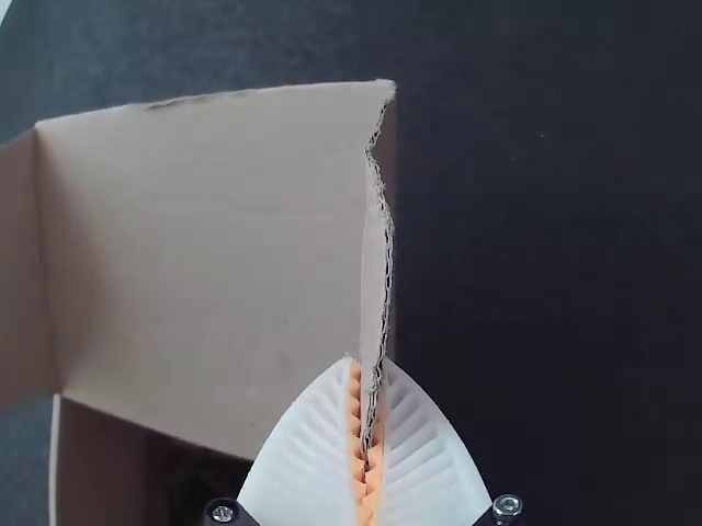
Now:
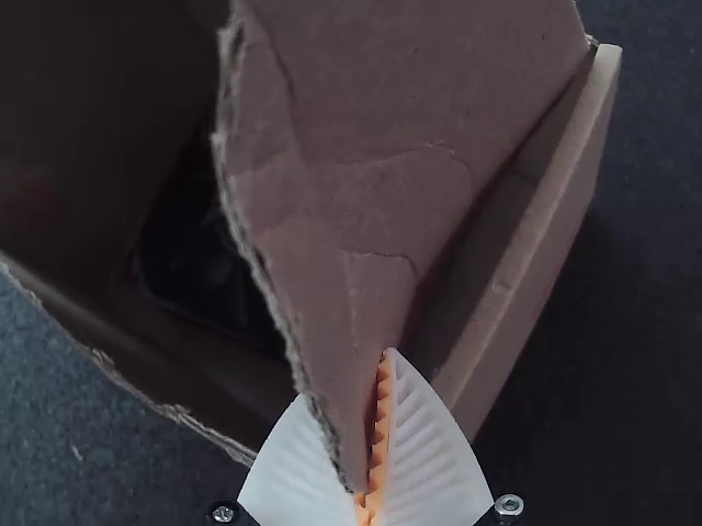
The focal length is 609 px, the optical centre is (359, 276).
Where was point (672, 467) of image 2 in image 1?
out of view
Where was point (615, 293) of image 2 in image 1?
out of view
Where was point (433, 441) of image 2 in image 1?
moved
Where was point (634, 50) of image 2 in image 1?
[518, 345]
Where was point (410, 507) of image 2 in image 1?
moved
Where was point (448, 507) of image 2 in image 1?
moved
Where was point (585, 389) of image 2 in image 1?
out of view
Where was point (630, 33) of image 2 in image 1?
[515, 320]
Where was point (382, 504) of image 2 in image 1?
moved
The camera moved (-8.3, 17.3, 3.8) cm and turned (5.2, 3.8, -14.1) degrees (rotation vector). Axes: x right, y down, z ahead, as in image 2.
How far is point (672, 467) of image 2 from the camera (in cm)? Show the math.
Match in image 1: out of view, so can't triangulate
Estimated depth ≈ 16.6 cm
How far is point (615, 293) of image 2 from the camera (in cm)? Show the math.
Match in image 1: out of view, so can't triangulate
Estimated depth ≈ 19.4 cm
